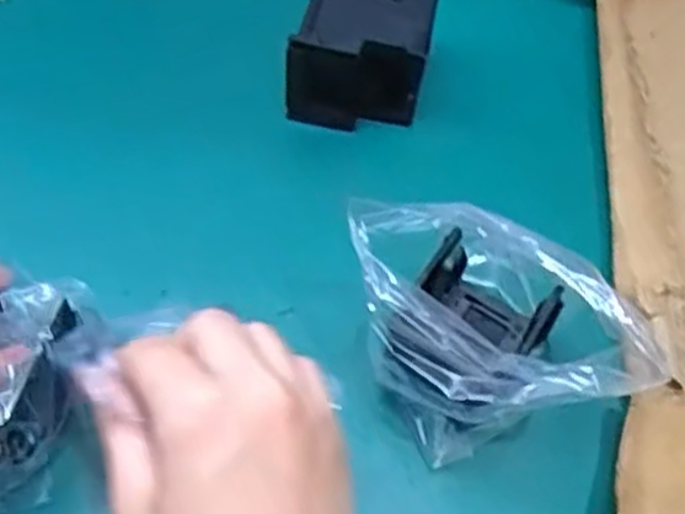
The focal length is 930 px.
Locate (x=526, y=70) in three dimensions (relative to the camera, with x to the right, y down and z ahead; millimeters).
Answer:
(103, -104, 519)

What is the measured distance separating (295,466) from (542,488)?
0.17 m

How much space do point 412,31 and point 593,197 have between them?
0.13 meters

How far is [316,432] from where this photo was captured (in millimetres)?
306

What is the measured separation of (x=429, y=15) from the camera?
0.51 m

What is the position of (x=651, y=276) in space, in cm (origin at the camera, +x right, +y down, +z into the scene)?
(15.4, 1.0, 46.2)

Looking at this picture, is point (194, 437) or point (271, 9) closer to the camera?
point (194, 437)

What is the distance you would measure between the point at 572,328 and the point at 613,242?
60mm

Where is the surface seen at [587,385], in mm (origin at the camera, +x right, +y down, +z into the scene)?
(90, 47, 343)

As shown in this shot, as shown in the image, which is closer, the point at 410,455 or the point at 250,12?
the point at 410,455

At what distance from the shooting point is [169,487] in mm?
283

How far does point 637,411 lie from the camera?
1.405ft

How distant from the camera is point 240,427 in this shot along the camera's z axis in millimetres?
285

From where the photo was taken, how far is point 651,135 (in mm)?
507

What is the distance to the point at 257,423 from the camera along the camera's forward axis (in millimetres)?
288

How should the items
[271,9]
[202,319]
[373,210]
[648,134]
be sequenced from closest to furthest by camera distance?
[202,319]
[373,210]
[648,134]
[271,9]

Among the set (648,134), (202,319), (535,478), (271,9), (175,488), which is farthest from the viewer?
(271,9)

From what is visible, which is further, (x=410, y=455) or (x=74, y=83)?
(x=74, y=83)

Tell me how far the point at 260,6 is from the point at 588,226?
266mm

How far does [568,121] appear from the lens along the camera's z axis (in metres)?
0.51

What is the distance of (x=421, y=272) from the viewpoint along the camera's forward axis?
402 millimetres

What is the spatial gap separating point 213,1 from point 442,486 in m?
0.35

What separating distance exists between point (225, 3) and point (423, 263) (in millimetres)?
284
